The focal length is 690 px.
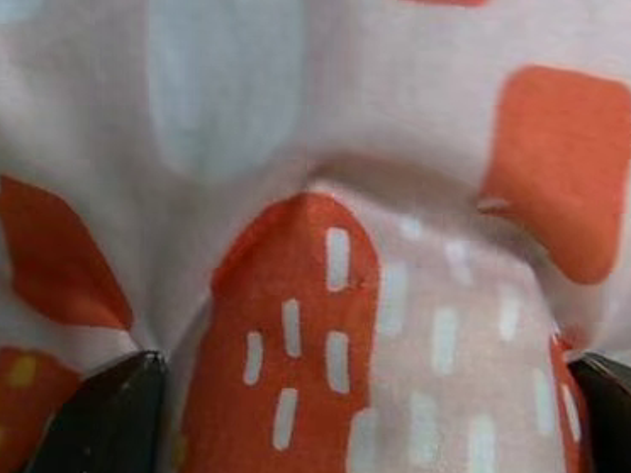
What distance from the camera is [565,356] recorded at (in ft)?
0.326

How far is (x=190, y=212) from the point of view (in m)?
0.095

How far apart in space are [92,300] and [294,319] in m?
0.037

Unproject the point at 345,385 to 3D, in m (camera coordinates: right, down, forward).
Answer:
(0.004, 0.018, 0.082)

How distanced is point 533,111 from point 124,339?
0.217 feet

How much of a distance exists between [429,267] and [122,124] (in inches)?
1.80

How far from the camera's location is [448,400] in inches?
3.21

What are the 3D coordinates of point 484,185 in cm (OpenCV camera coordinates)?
(2.1, -0.6, 8.5)

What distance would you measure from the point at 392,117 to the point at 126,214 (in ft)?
0.140

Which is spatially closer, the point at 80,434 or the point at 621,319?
the point at 80,434

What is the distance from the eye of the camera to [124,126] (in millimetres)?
95

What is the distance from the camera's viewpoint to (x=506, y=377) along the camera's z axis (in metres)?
0.086

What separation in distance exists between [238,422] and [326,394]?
1.2 cm

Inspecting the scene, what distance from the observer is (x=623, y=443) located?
0.089 m

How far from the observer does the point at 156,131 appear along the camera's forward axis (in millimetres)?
93

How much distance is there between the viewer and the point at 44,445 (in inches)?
3.03

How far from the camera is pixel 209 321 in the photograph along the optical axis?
94 mm

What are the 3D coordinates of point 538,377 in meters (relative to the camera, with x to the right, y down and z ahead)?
(0.029, 0.018, 0.089)
